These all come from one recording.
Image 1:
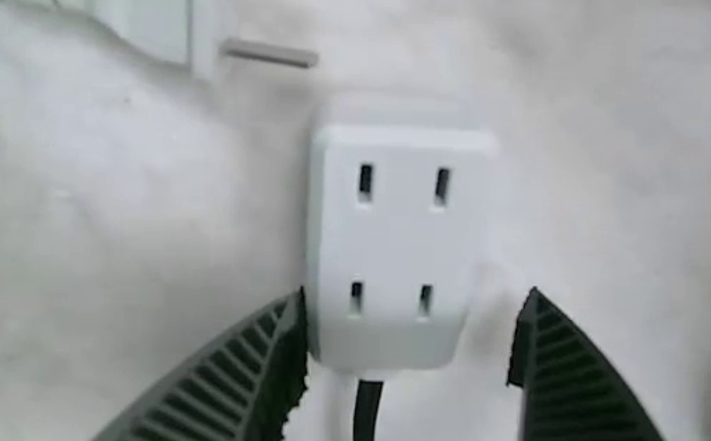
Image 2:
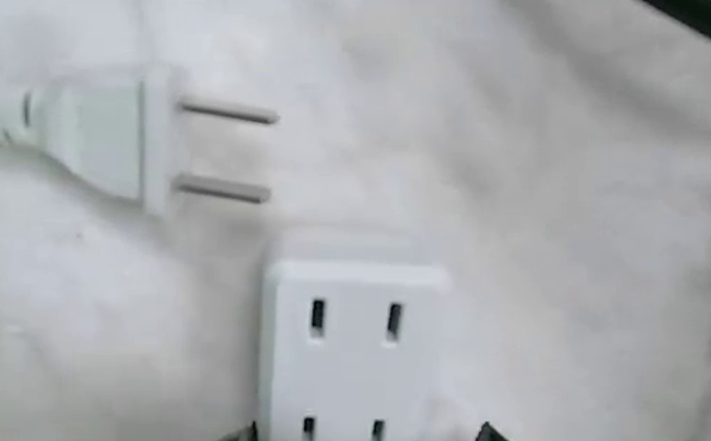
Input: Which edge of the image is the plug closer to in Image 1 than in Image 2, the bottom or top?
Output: top
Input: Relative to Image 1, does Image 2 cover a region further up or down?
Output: up
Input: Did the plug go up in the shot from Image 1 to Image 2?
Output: no
